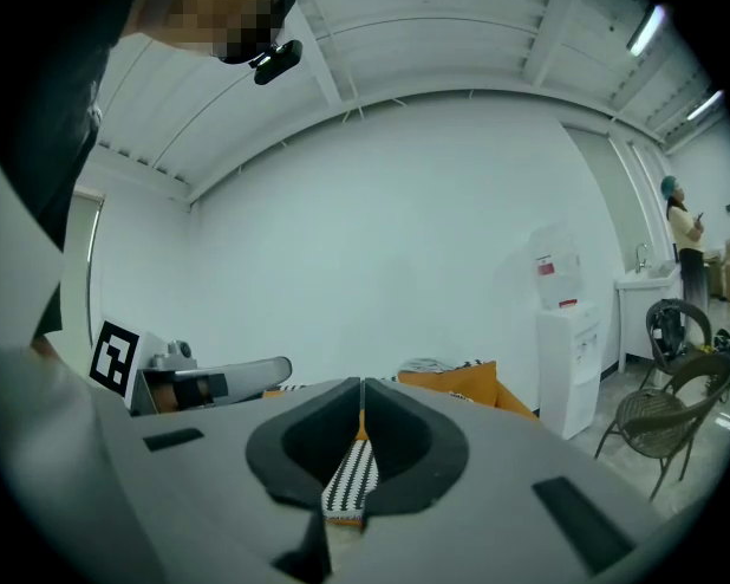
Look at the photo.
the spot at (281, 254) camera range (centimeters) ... 127.1
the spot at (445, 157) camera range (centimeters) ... 103.0
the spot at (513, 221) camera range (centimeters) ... 92.7
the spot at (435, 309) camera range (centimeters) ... 102.6
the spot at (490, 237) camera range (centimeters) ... 96.2
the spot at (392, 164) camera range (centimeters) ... 111.3
